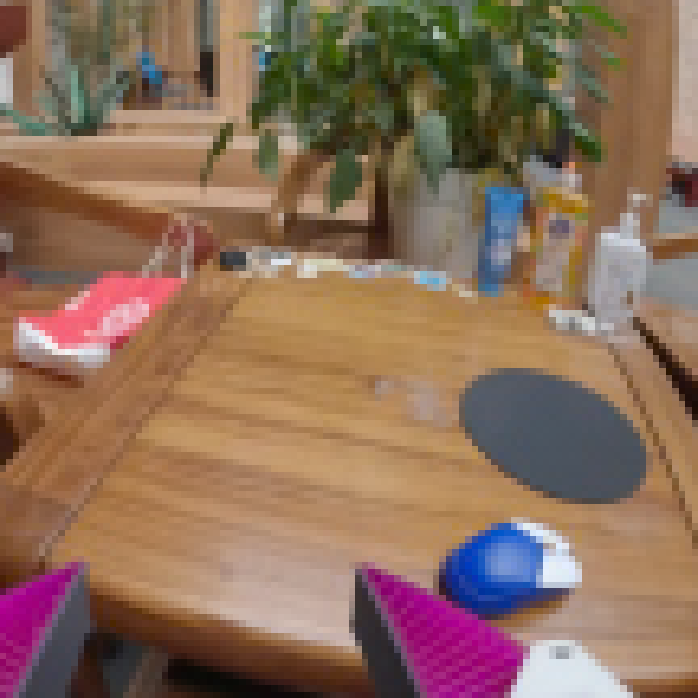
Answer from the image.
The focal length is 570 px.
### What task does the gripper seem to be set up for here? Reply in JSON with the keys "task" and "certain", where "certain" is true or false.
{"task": "picking up the computer mouse and placing it on the round mat", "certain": false}

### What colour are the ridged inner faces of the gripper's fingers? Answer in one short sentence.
They are magenta.

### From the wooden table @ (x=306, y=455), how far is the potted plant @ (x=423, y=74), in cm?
93.0 cm

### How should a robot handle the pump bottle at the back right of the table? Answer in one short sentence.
Grip it around the body and keep it upright, without pressing down on the pump.

